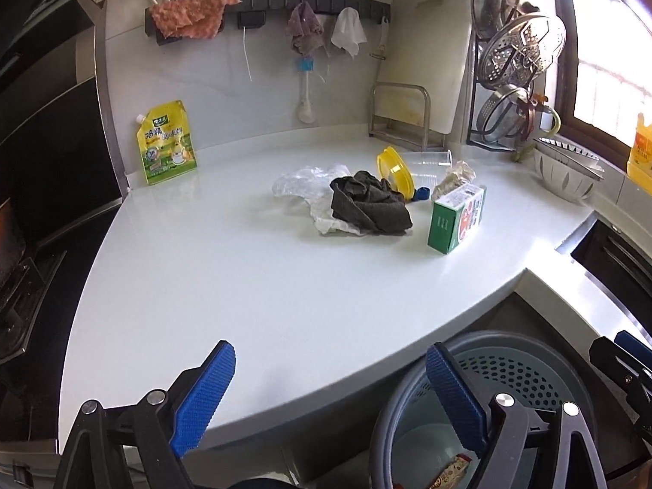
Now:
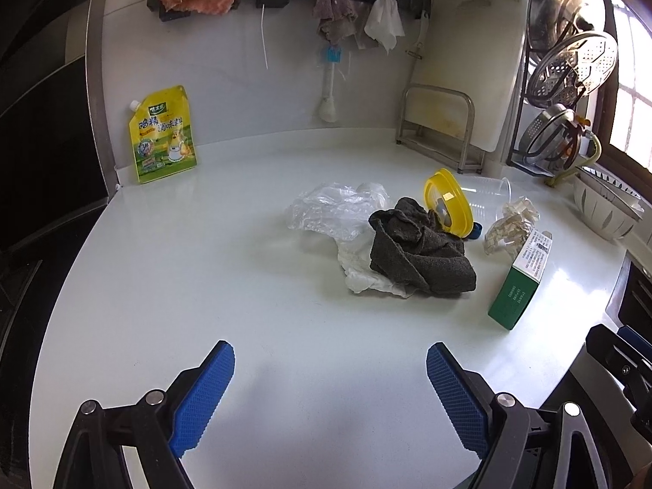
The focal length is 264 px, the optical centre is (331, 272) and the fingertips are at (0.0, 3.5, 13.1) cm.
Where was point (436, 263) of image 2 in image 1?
[376, 206]
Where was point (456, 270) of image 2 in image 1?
[393, 210]
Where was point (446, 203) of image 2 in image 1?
[394, 173]
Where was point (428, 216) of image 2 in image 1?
[379, 182]
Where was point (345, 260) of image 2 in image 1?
[315, 214]
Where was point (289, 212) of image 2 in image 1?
[274, 187]
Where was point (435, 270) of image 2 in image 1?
[376, 211]
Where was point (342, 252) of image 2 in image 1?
[313, 209]
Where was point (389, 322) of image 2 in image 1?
[348, 250]
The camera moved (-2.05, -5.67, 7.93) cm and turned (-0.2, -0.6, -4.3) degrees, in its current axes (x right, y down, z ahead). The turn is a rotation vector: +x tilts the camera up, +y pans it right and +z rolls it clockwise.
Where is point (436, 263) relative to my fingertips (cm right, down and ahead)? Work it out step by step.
Same point in image 1: (376, 206)
Lens distortion: small
Without the rotation = (376, 206) rotated by (0.2, 0.6, 4.3) degrees = (384, 209)
Disparity in y = 209 - 263 = -54 px
Pixels from centre = 209 - 272 = -63 px
Depth = (focal length * move down - pixels from centre * move ahead) / disparity = (264 * (-5.67) - (-63) * 7.93) / (-54) = (-1496.88 - (-499.59)) / (-54) = -997.29 / (-54) = 18.5 cm
Right of the camera ≈ 7.8 cm
Down from the camera ≈ -0.7 cm
From the fingertips = (right, down, depth) - fingertips = (7.8, -0.7, 18.5) - (0.0, 3.5, 13.1) = (7.8, -4.2, 5.4) cm
Between the fingers? no
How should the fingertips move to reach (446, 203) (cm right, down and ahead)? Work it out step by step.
Same point in image 1: (394, 173)
Lens distortion: too large to triangulate
Depth ≈ 22.3 cm
Right of the camera ≈ 10.7 cm
Down from the camera ≈ -6.5 cm
From the fingertips = (right, down, depth) - fingertips = (10.7, -6.5, 22.3) - (0.0, 3.5, 13.1) = (10.7, -10.0, 9.2) cm
Between the fingers? no
